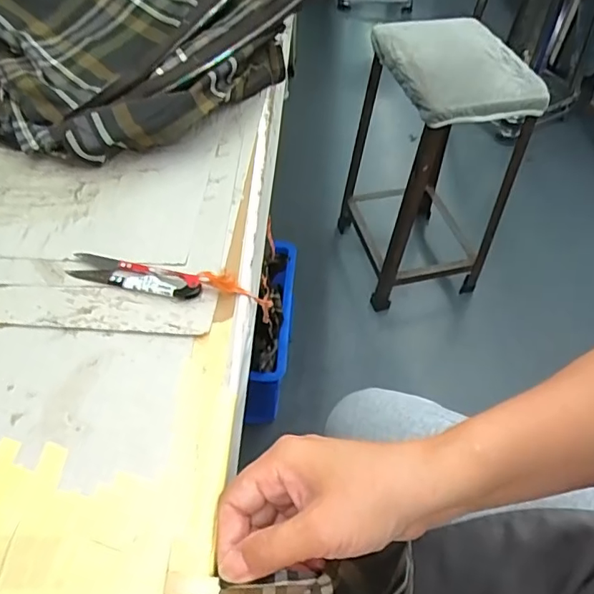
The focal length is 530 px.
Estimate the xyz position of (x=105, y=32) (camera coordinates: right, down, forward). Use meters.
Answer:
(-0.190, -0.262, 0.524)

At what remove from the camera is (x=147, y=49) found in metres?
0.52

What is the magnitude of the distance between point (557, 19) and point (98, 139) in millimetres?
1678

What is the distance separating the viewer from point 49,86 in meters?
0.49

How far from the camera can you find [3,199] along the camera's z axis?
45.0 cm

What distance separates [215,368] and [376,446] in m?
0.12

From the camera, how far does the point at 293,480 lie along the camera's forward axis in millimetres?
269

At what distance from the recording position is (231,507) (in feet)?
0.91

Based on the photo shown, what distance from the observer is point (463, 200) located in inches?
75.33

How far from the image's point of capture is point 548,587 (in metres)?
0.41

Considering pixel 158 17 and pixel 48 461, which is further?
pixel 158 17

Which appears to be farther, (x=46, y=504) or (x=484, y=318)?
(x=484, y=318)

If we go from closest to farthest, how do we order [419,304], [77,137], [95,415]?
[95,415] < [77,137] < [419,304]

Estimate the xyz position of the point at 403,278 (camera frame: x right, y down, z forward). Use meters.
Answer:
(0.247, -0.044, 1.227)

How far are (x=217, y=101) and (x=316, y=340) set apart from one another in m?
0.85

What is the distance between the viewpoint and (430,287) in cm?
132.0

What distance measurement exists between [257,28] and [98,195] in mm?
223

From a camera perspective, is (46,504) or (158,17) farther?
(158,17)

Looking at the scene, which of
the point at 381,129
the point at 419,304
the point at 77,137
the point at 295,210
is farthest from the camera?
the point at 381,129

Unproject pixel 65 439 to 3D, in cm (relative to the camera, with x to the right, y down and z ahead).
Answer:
(-13.7, 8.4, 31.2)

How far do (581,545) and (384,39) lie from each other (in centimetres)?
92.3

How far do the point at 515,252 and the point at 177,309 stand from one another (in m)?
1.17

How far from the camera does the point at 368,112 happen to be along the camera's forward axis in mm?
1220
